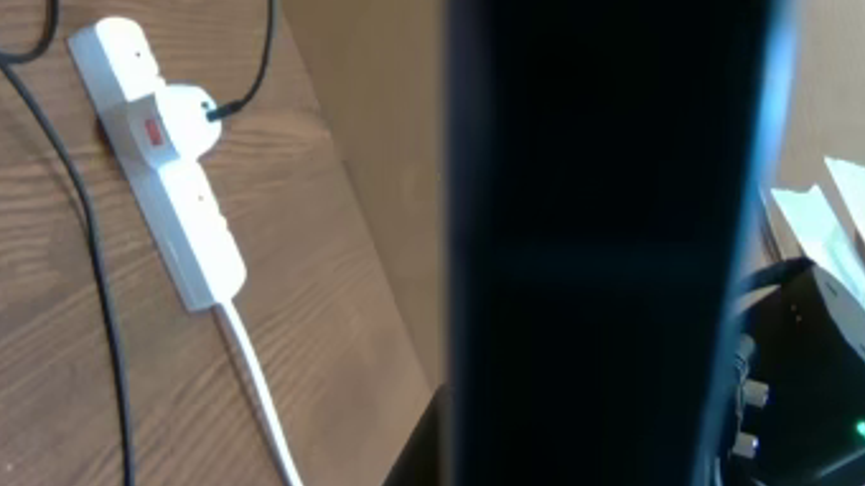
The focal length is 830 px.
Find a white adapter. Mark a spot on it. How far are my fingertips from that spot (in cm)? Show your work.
Where the fingertips would meet: pixel (489, 423), depth ≈ 9.5 cm
White adapter: pixel (153, 113), depth ≈ 52.7 cm
Ahead = object depth - fingertip depth = 52.7 - 9.5 = 43.2 cm
Right of the fingertips ≈ -21.9 cm
Down from the fingertips ≈ -4.5 cm
Straight-line distance = √(ahead² + right² + down²) = √(43.2² + (-21.9)² + (-4.5)²) = 48.6 cm
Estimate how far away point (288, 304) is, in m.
0.714
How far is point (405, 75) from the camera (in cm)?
97.8
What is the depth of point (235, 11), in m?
0.835
